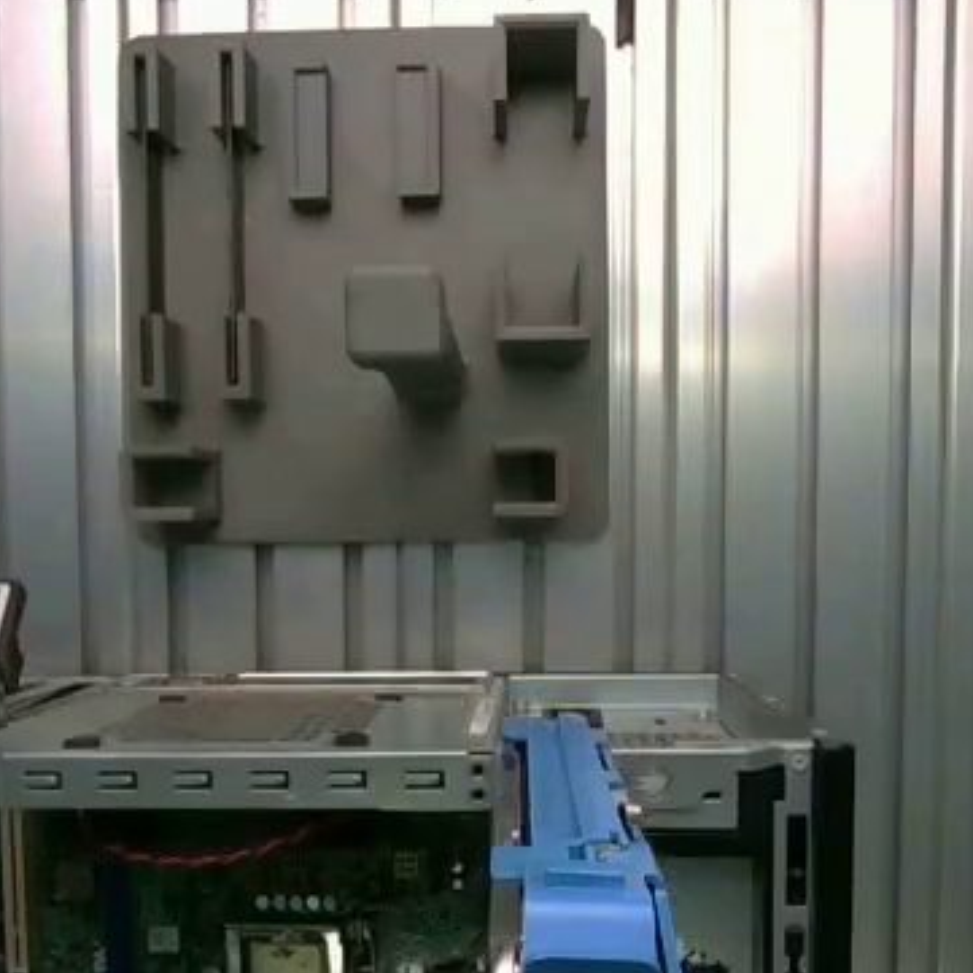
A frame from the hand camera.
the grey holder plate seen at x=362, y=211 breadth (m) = 0.206
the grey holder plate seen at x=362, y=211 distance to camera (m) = 0.452
